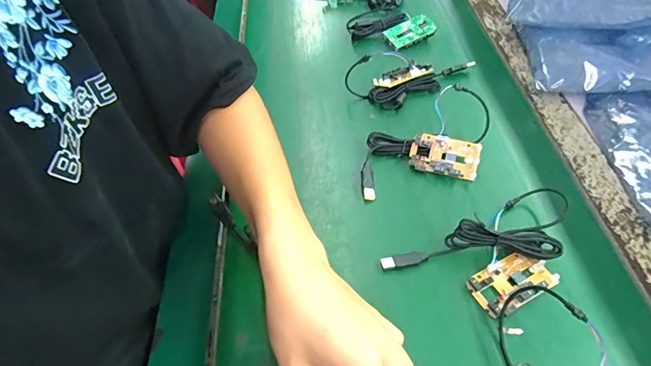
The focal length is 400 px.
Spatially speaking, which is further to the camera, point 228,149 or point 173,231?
point 173,231

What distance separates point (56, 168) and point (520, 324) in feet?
1.257

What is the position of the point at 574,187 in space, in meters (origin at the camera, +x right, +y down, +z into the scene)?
(0.287, 0.005, 0.457)

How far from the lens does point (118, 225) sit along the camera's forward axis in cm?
30.0

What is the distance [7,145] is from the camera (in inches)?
8.10

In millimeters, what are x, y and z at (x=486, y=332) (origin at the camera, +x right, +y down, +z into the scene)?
(146, 136, 359)

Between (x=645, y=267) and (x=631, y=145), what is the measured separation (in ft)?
0.541

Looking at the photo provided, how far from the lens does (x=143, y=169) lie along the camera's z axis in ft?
1.086

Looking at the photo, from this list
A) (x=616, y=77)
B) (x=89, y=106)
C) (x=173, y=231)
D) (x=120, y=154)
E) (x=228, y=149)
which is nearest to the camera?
(x=89, y=106)

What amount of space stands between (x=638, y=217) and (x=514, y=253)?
0.148 meters

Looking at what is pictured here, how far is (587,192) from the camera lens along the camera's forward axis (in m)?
0.450

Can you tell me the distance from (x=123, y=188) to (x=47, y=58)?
4.24 inches

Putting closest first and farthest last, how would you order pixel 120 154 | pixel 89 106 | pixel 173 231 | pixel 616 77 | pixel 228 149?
pixel 89 106 → pixel 120 154 → pixel 228 149 → pixel 173 231 → pixel 616 77

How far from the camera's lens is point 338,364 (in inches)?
10.38

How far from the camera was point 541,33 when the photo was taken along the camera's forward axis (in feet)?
1.943

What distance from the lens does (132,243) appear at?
324 mm

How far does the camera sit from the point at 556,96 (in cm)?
54.7

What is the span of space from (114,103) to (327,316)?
21.4 centimetres

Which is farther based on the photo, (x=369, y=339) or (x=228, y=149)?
(x=228, y=149)

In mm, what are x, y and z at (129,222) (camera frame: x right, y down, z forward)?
(-156, 31, 316)

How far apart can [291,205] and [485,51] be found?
1.561ft

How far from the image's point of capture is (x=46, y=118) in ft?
0.739

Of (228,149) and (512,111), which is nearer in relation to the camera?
(228,149)
